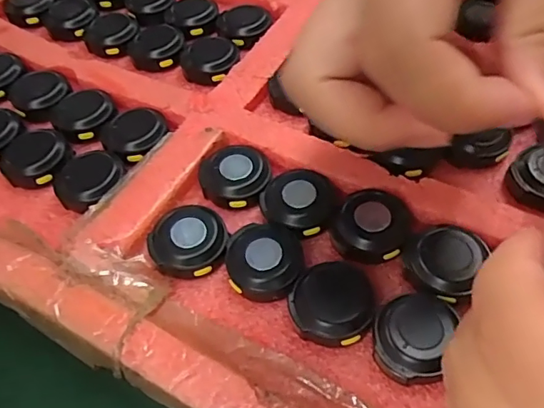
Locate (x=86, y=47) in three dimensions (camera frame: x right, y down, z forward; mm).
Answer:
(-106, -89, 295)

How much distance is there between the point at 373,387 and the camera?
6.88 inches

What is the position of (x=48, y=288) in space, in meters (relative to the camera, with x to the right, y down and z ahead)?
(-0.084, 0.032, 0.193)

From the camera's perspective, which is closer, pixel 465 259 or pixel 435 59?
pixel 435 59

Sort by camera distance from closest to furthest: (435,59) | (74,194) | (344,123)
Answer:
(435,59)
(344,123)
(74,194)

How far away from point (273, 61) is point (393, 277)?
128mm

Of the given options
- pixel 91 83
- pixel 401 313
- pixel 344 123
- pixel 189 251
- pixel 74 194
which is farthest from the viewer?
pixel 91 83

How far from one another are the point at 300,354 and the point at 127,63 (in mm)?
190

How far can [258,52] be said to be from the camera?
0.27 metres

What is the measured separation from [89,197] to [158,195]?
1.15 inches

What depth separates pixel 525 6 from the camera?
0.435 ft

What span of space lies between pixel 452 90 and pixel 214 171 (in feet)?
0.39

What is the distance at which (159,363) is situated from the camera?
6.81 inches

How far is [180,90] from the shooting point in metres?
0.25

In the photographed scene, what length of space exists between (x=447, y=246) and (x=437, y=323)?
32 millimetres

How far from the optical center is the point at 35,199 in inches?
9.21

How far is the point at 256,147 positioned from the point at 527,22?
12.3cm

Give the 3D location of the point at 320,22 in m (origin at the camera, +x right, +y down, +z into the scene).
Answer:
(0.014, -0.053, 0.151)

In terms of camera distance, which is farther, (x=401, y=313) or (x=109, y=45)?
(x=109, y=45)

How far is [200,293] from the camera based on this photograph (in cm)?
20.1

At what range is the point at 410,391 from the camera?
0.17m

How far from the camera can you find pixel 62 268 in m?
0.20

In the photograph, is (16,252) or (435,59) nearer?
(435,59)
